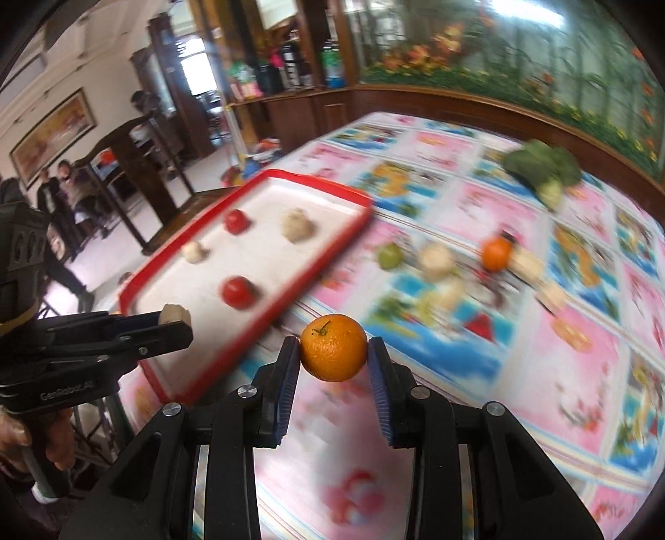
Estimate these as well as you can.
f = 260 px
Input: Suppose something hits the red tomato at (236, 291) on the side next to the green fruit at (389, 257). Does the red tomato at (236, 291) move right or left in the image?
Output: left
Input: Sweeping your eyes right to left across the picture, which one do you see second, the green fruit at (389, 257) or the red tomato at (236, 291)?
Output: the red tomato
